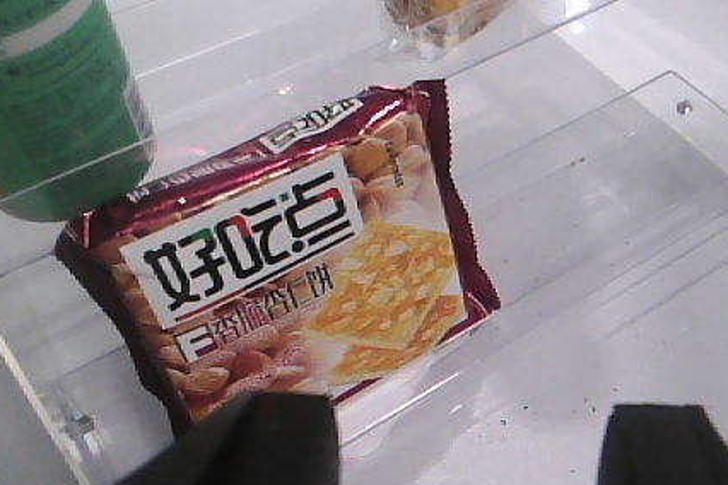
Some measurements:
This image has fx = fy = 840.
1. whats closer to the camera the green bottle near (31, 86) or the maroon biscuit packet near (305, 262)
The green bottle.
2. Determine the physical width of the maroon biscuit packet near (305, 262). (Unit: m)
0.136 meters.
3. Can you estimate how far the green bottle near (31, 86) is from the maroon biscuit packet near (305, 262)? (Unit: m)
0.103 meters.
